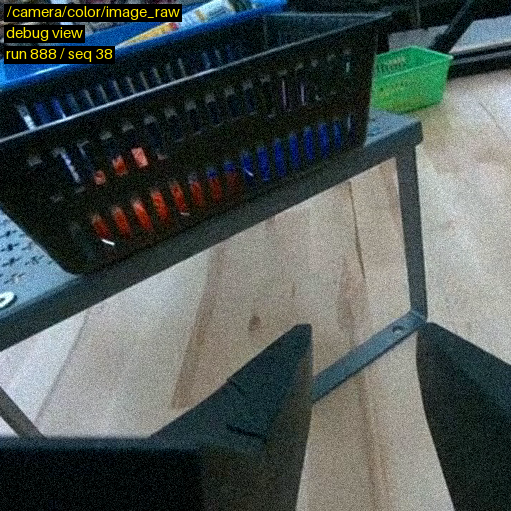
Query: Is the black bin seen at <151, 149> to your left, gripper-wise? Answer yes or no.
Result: yes
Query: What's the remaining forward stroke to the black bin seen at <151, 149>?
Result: about 5.6 cm
